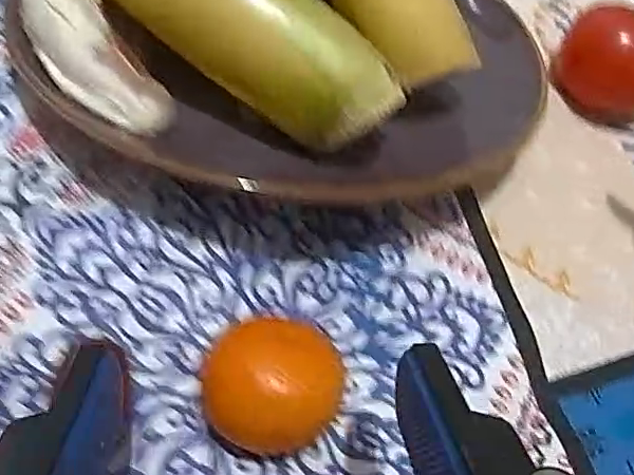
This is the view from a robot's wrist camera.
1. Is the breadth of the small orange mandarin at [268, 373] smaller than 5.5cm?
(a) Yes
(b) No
(a)
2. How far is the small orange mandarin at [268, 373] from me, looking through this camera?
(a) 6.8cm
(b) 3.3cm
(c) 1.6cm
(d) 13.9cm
(d)
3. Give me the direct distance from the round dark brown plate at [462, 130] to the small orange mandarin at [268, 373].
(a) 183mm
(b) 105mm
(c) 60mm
(b)
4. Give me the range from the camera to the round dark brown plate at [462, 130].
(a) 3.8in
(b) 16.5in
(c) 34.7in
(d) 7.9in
(d)
